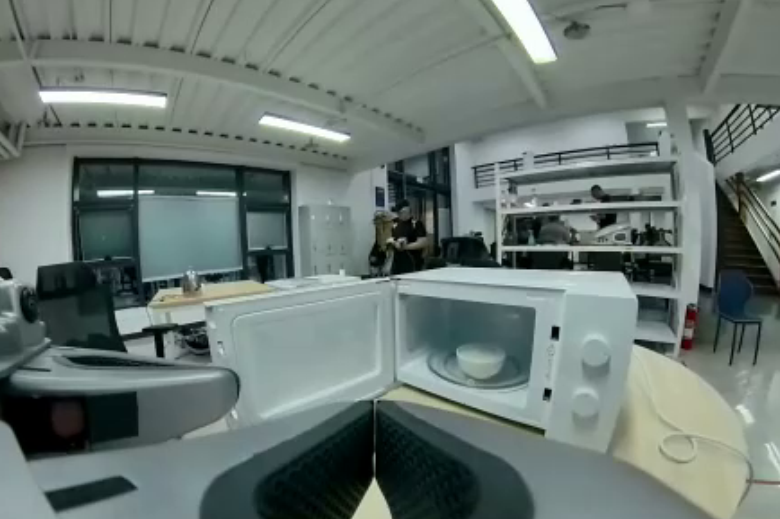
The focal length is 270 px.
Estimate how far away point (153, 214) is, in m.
3.356
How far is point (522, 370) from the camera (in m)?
0.525
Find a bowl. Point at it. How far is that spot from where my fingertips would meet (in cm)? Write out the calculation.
Where the fingertips would meet: pixel (360, 396), depth: about 10.7 cm
Bowl: pixel (480, 360), depth: about 50.1 cm
Ahead = object depth - fingertip depth = 50.1 - 10.7 = 39.4 cm
Right of the fingertips: about 21.0 cm
Down from the fingertips: about 12.7 cm
Distance = sqrt(ahead^2 + right^2 + down^2) = sqrt(39.4^2 + 21.0^2 + 12.7^2) = 46.4 cm
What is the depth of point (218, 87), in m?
2.398
